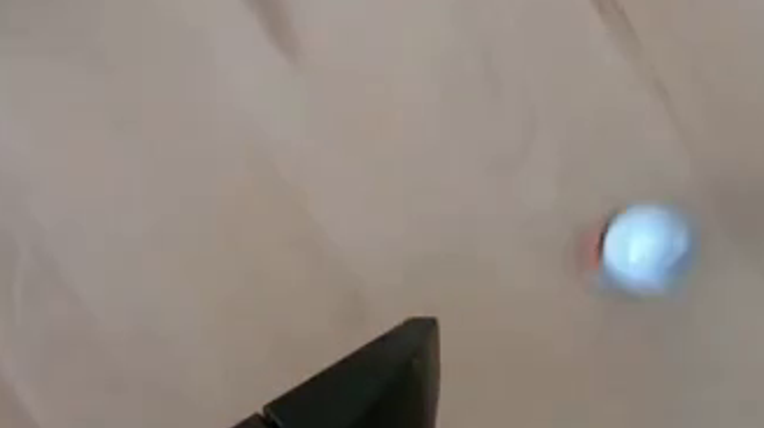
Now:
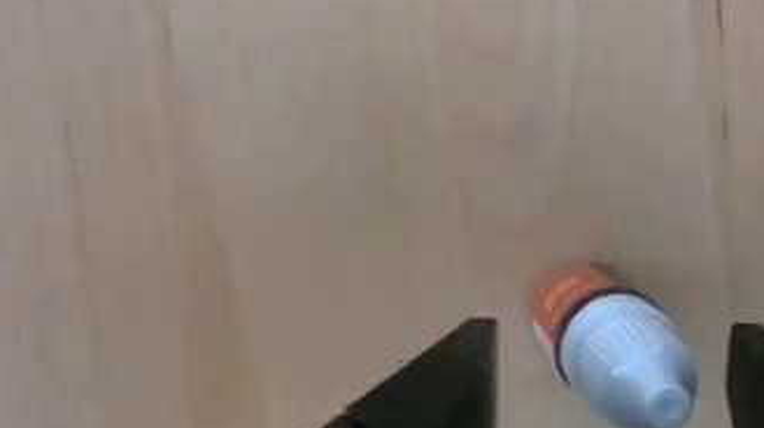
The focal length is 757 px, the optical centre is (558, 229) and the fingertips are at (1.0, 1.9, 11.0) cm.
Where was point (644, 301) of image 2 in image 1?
[645, 206]
